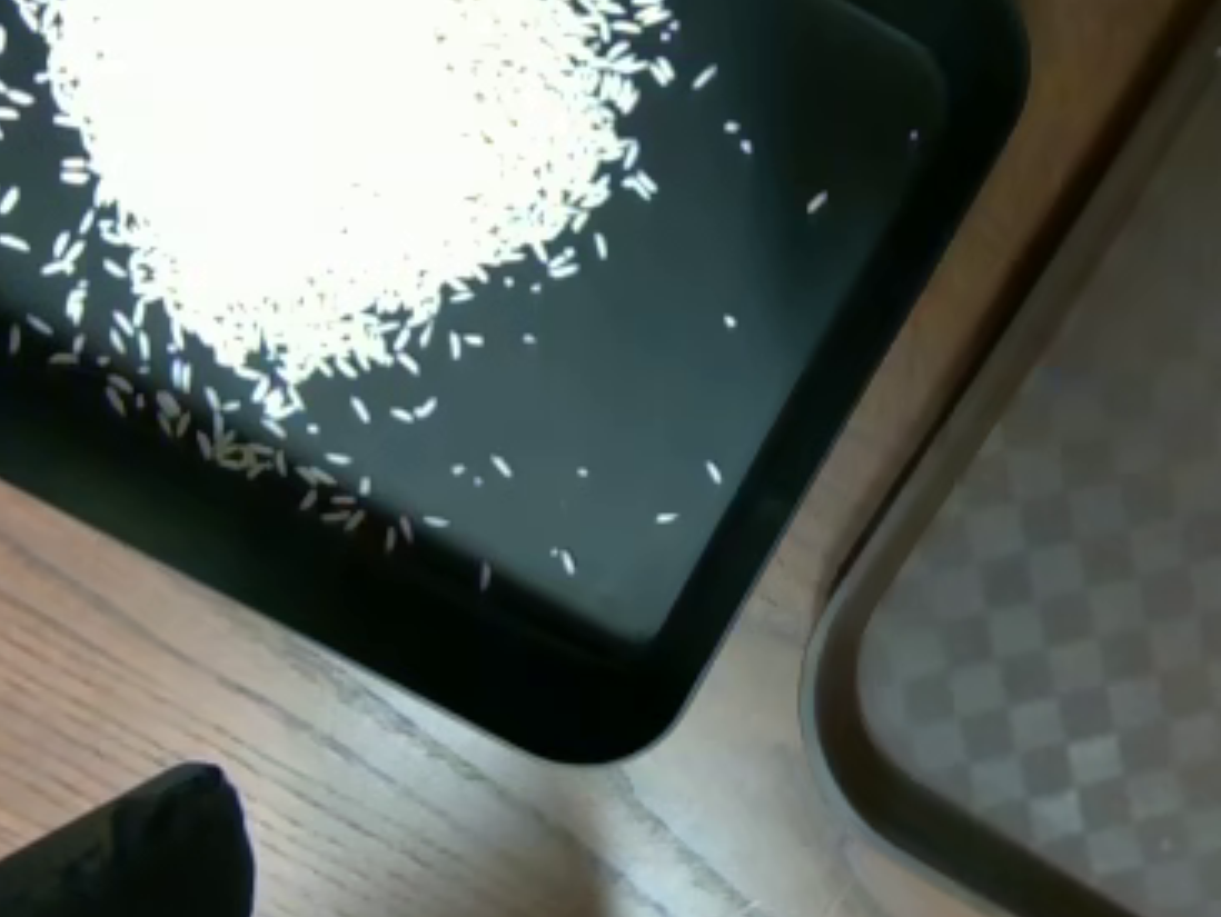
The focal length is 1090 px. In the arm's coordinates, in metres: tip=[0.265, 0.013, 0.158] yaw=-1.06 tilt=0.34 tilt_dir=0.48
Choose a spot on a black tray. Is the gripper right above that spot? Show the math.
Black tray: pixel (855, 28)
Spot straight below the gripper: (740, 496)
Offset right in the picture ≈ 0.026 m
Offset up in the picture ≈ 0.108 m
Picture right, in the arm's axes = (cos(yaw), sin(yaw)) = (cos(-1.06), sin(-1.06)) = (0.489, -0.872)
Picture up, in the arm's axes = (-sin(yaw), cos(yaw)) = (0.872, 0.489)
Move = offset right × picture right + offset up × picture up = 0.026 × (0.489, -0.872) + 0.108 × (0.872, 0.489) = (0.107, 0.030) m
New position = tip + move = (0.265, 0.013) + (0.107, 0.030) = (0.372, 0.043) m
Distance to move = √(0.107² + 0.030²) = 0.111 m
Lined up (within 0.02 m)? 0.111 ≥ 0.02, so no
